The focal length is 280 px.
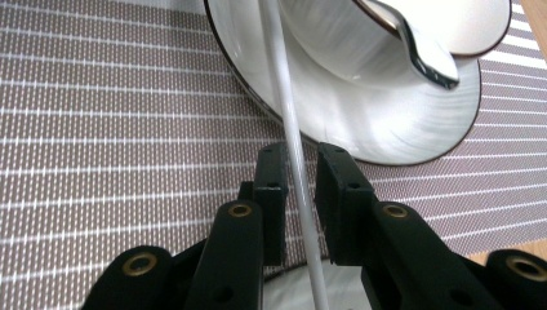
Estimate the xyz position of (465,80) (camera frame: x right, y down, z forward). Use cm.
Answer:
(12.5, -4.8, 18.0)

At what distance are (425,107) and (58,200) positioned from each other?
20.0cm

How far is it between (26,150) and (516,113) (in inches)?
13.24

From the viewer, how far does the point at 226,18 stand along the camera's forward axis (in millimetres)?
136

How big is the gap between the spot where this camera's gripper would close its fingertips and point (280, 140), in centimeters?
4.2

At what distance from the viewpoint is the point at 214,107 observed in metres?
0.144

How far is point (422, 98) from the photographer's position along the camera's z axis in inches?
7.16

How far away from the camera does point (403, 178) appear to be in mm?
173

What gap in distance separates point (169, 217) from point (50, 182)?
0.155 feet

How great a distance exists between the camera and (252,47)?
0.149 m

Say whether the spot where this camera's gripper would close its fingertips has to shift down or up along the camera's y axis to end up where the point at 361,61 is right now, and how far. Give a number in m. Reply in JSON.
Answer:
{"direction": "up", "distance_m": 0.045}

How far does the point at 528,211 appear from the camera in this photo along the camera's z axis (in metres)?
0.207

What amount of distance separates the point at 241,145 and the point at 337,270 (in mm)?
73

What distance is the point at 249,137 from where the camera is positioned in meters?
0.146

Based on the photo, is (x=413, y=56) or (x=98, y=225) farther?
(x=98, y=225)

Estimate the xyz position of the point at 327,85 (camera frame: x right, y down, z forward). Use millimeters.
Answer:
(32, -40, 165)

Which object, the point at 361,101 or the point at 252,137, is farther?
the point at 361,101

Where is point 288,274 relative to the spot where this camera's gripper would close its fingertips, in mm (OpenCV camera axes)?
(-2, 45, 8)

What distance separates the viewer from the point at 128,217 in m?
0.116

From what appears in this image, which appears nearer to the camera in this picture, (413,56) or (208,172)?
(413,56)

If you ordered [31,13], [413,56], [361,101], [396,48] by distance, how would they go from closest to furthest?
[413,56] < [396,48] < [31,13] < [361,101]

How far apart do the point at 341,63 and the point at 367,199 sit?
7.4 centimetres

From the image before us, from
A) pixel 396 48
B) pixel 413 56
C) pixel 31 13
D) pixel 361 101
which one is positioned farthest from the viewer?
pixel 361 101

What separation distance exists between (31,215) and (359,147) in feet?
0.477

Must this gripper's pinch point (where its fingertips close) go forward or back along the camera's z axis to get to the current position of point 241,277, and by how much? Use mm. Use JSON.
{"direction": "back", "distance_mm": 65}

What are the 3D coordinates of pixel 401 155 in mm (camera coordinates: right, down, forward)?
(66, 1, 144)

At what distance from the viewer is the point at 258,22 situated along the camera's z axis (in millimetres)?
157
